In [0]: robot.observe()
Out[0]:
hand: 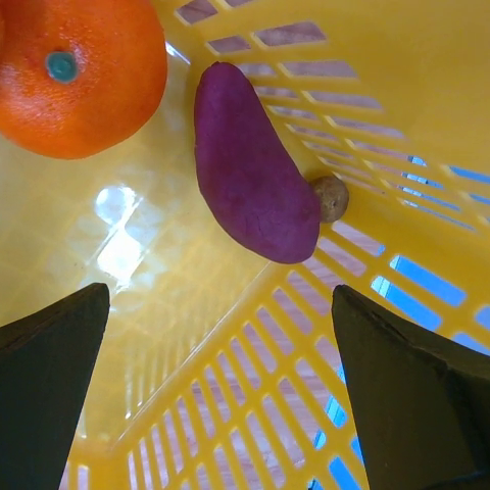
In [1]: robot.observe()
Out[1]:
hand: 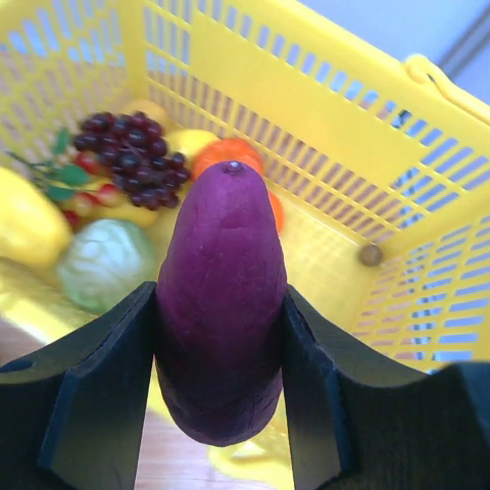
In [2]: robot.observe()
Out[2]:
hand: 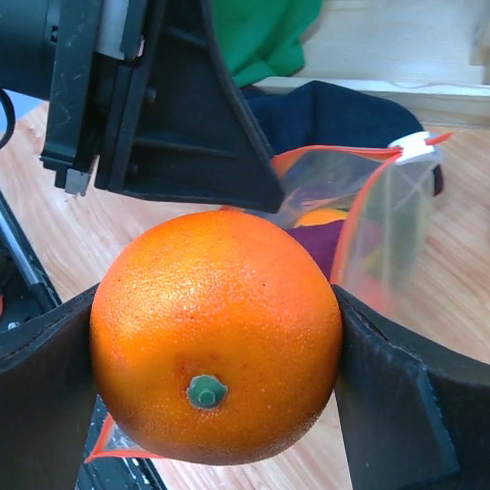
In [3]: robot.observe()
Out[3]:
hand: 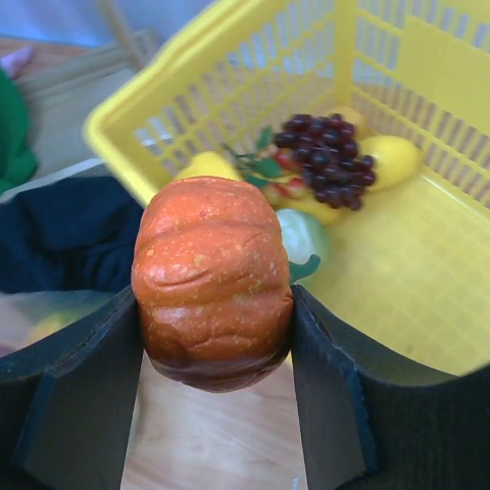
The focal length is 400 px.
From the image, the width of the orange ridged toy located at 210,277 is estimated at 4.9 centimeters.
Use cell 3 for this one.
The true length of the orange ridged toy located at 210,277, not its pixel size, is 7.1 centimeters.
